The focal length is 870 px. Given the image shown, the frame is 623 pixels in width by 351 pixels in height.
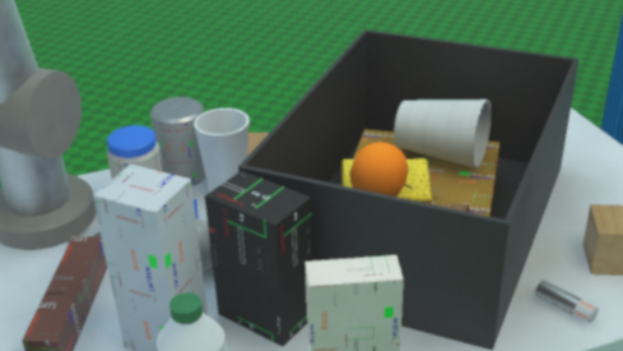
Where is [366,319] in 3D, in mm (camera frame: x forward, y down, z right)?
(816, 136, 52)

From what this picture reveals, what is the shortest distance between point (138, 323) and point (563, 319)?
18.80 inches

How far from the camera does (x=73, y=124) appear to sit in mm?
1109

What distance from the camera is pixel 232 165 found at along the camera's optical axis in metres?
1.175

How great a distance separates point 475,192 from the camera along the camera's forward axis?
1.109m

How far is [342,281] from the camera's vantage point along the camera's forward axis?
2.600ft

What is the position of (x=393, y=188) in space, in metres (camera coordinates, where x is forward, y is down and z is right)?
(0.997, 0.015, 0.093)

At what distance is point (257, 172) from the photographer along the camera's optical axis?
0.955 metres

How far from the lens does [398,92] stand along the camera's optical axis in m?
1.294

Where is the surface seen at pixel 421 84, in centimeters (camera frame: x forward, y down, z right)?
(127.3, -13.0, 15.8)

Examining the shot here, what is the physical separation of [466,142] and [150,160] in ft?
1.344

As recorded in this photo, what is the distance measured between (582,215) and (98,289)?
24.98 inches

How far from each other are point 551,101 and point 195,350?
0.651 m

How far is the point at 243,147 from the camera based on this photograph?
1.174 m

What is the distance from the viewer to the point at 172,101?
4.033 ft

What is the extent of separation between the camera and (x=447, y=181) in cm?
113.1
